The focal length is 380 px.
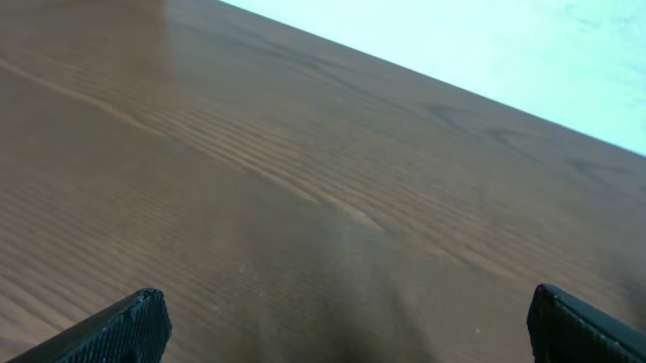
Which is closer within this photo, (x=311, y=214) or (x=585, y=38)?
(x=311, y=214)

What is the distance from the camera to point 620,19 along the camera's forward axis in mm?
436

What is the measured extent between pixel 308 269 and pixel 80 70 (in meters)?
0.341

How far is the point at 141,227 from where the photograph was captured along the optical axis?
28.6cm

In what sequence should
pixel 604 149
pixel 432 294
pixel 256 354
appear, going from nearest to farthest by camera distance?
pixel 256 354
pixel 432 294
pixel 604 149

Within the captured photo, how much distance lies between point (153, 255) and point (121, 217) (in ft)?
0.149

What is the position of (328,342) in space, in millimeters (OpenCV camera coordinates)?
(4, 104, 248)

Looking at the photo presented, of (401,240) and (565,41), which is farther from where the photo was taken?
(565,41)

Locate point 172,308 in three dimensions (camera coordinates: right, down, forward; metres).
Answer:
(-0.095, 0.080, 0.246)

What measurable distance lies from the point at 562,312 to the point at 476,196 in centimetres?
32.4

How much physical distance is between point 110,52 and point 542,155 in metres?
0.548

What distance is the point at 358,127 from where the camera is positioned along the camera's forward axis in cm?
43.8

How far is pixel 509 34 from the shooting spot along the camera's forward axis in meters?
0.491

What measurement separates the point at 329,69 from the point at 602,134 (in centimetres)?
40.1

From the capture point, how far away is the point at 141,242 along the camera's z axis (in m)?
0.277

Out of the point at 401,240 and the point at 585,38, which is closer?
the point at 401,240

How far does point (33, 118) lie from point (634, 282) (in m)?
0.569

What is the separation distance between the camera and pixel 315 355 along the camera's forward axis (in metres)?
0.241

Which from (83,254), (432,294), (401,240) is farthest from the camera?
(401,240)

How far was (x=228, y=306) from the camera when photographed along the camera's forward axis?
25.4 centimetres

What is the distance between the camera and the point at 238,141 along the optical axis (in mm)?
381

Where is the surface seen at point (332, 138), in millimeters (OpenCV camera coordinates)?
(11, -47, 413)

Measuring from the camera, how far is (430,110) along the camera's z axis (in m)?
0.498
